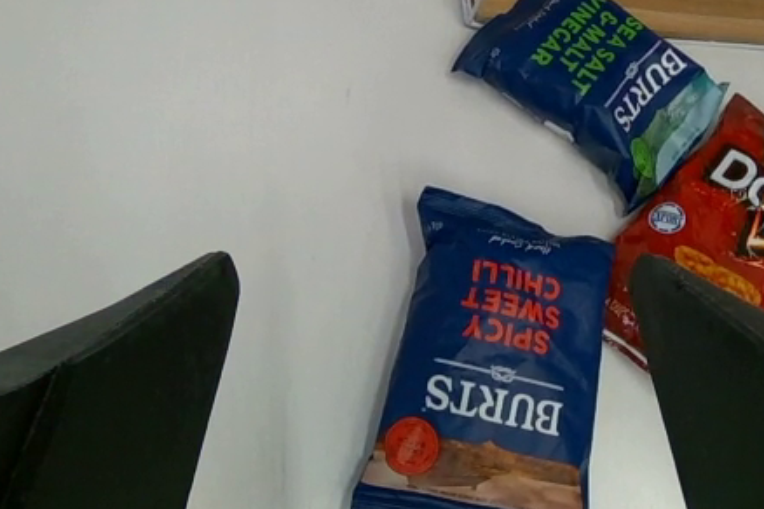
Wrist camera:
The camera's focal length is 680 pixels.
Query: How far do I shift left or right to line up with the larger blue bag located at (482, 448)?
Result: 20 mm right, more or less.
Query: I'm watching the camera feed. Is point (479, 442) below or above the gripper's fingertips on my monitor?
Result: In the 2D image, point (479, 442) is below the gripper's fingertips.
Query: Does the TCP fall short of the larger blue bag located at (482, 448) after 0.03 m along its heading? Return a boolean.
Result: true
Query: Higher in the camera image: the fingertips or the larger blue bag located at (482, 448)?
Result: In the camera image, the fingertips appear higher than the larger blue bag located at (482, 448).
